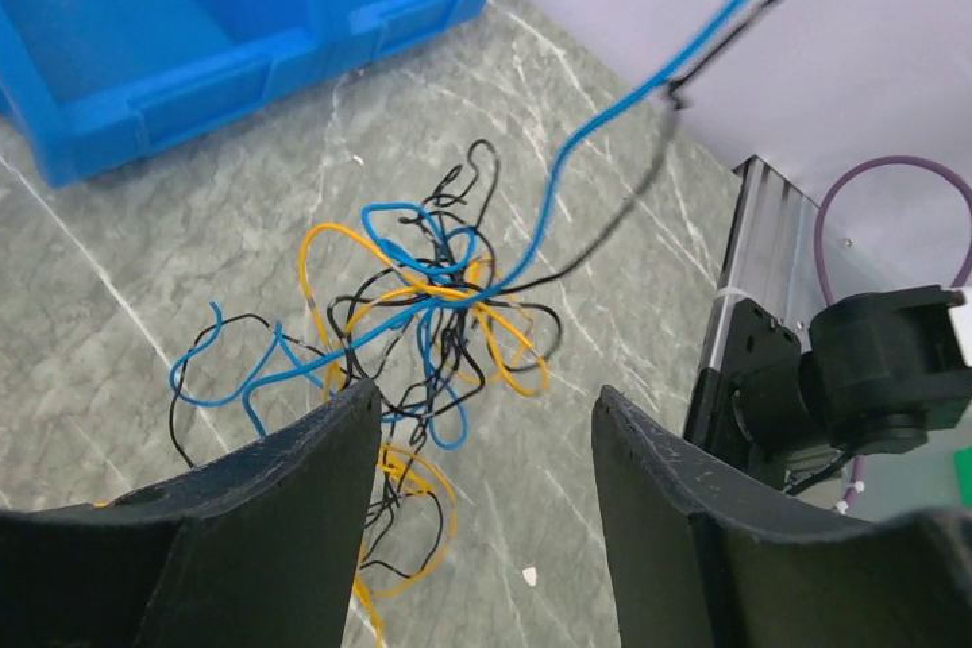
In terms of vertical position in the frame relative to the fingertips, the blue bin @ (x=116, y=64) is further up.
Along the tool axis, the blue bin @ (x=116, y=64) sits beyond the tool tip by 22.0 centimetres.
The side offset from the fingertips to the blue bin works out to 20.6 centimetres left.
